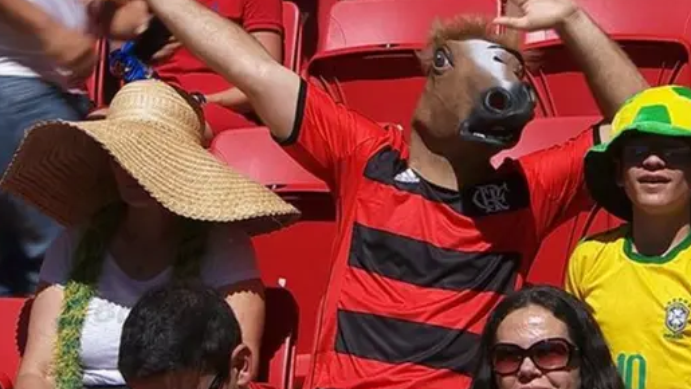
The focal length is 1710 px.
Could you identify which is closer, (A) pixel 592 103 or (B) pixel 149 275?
(B) pixel 149 275

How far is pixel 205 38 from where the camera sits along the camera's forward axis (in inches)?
139

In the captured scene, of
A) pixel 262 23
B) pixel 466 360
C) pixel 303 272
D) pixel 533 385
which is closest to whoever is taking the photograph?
pixel 533 385

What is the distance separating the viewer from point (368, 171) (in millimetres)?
3527

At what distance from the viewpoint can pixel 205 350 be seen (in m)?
2.71

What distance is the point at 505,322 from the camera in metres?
2.76

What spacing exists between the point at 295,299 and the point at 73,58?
71 cm

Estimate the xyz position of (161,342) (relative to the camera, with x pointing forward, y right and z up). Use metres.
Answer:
(2.71, -0.29, -0.24)

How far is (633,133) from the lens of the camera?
324 cm

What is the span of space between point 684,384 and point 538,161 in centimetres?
62

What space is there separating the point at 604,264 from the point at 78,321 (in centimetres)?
105

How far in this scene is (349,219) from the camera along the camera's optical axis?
11.5 feet

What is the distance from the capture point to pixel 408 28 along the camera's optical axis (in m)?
4.75

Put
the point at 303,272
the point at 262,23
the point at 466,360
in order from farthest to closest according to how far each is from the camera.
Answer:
the point at 262,23
the point at 303,272
the point at 466,360

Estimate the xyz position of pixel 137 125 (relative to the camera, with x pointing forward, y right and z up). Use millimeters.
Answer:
(3538, -430, 143)

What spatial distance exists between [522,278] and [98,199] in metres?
0.91

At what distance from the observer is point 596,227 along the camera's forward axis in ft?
12.4

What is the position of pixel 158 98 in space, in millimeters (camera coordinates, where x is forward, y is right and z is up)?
(3623, -395, 203)

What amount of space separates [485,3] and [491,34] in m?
1.19

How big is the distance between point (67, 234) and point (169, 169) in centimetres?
30

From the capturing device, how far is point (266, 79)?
351 centimetres

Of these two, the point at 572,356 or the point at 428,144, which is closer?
the point at 572,356

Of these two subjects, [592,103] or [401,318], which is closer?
[401,318]
